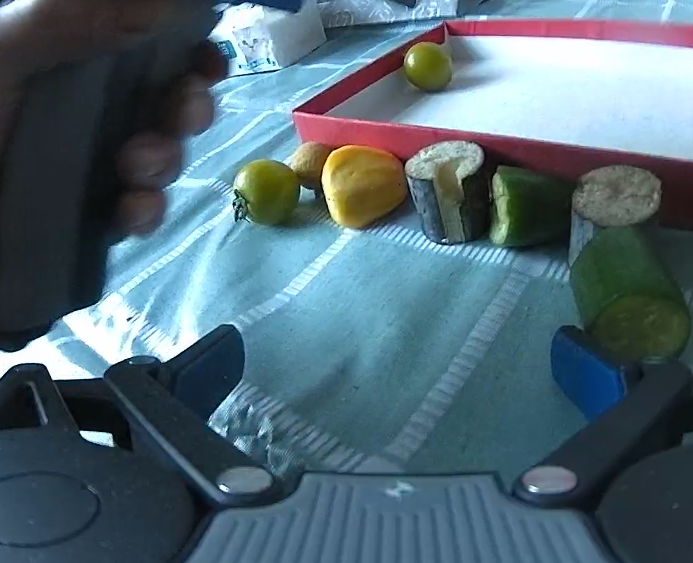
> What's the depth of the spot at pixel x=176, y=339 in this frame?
22.0 centimetres.
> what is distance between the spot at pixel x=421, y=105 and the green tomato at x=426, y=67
2.8 centimetres.
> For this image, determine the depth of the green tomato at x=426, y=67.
33.3 centimetres.
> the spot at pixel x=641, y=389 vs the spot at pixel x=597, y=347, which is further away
The spot at pixel x=597, y=347.
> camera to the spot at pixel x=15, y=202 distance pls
12.2 centimetres.
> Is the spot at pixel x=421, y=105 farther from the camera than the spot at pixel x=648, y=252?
Yes.
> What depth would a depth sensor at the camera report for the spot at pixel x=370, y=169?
24.6 centimetres.
